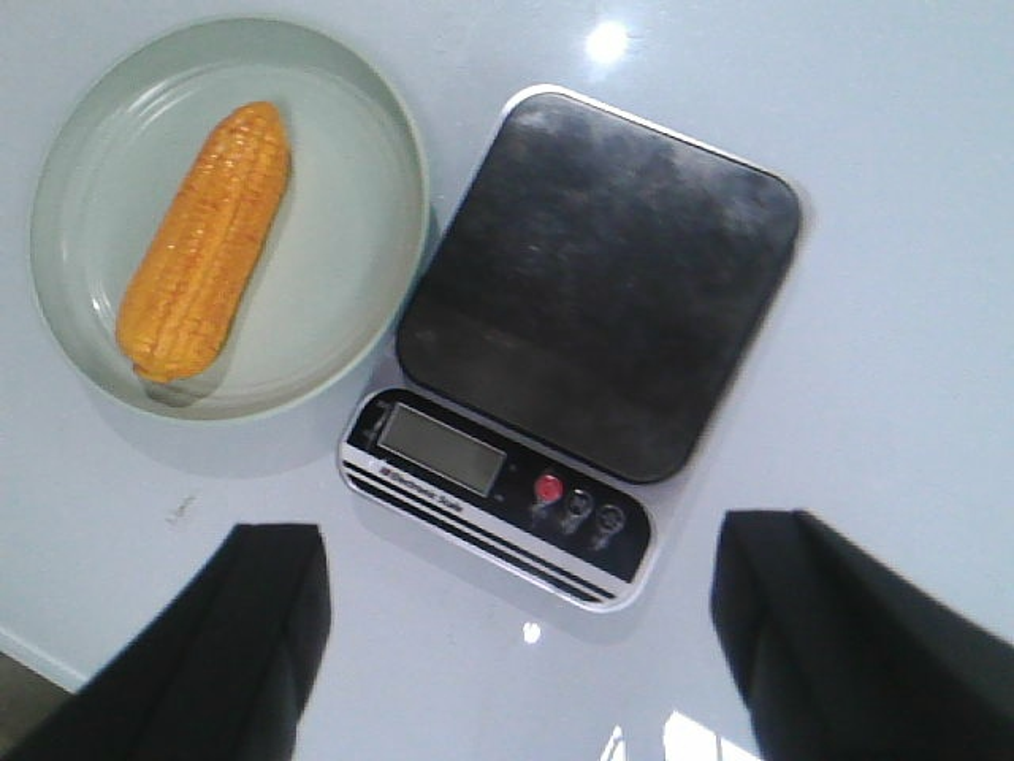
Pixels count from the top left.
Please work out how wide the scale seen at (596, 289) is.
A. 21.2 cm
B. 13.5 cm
B
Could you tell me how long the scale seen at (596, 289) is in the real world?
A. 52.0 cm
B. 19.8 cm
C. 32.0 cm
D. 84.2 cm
B
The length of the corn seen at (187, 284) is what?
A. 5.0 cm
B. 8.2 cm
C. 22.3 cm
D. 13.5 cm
D
